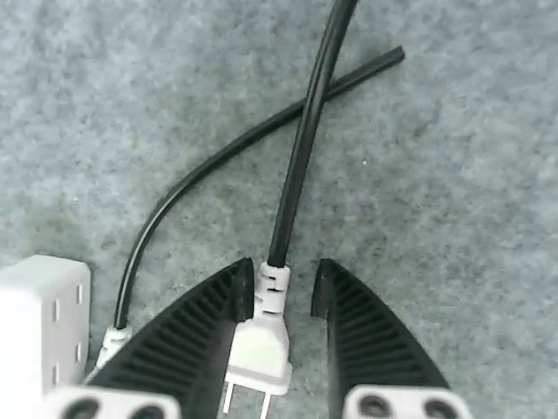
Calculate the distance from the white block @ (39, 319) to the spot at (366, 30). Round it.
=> 0.12 m
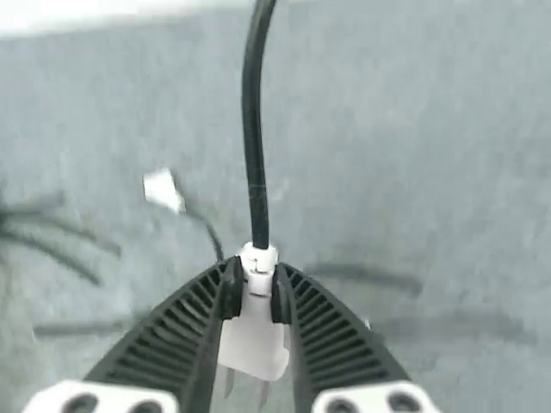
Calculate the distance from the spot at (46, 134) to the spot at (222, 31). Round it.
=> 0.21 m
